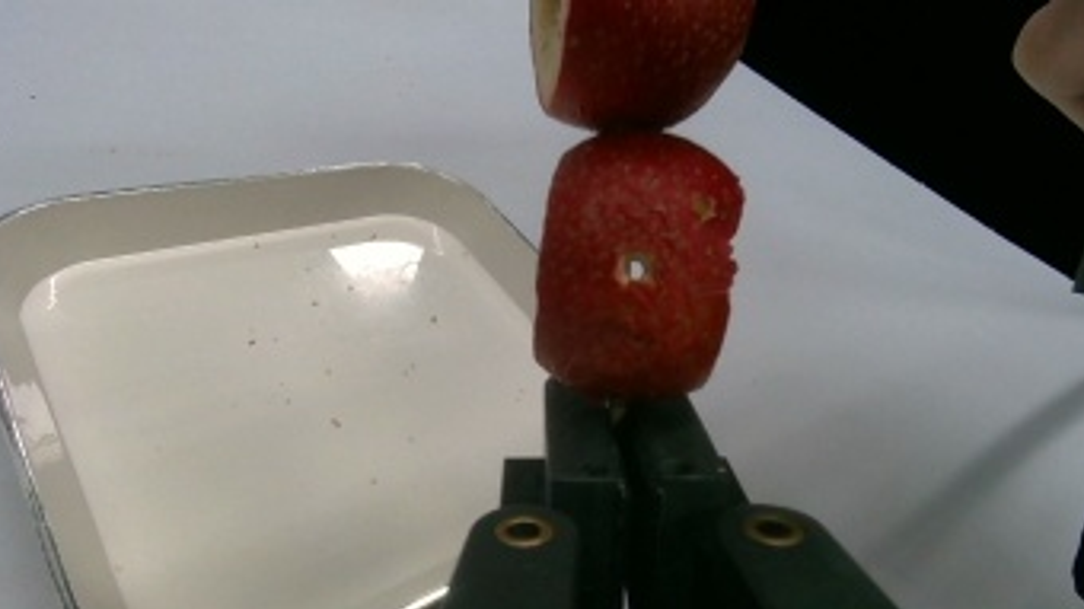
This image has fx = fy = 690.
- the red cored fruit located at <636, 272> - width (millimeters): 23
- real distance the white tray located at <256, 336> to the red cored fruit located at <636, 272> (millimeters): 147
